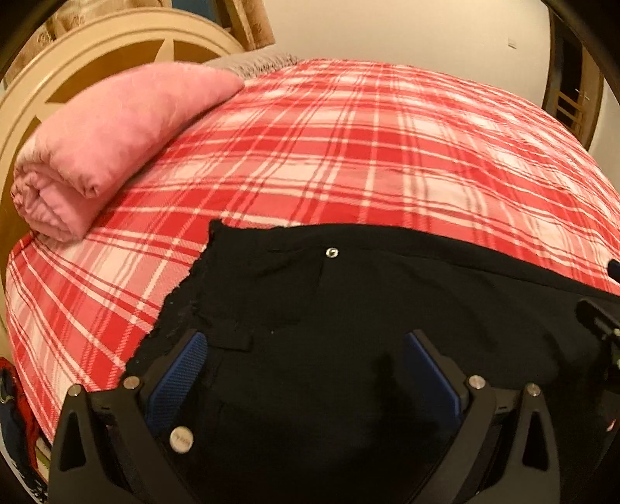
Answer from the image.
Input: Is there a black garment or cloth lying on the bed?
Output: Yes, a piece of black fabric is lying on the bed.
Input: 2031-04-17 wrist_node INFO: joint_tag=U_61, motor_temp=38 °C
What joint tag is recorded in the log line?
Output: The recorded joint tag is U_61.
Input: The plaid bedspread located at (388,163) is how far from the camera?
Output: The camera is 24.5 centimeters from the plaid bedspread located at (388,163).
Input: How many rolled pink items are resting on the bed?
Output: There is one rolled pink item on the bed.
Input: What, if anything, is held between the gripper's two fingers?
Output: Nothing is held between them.
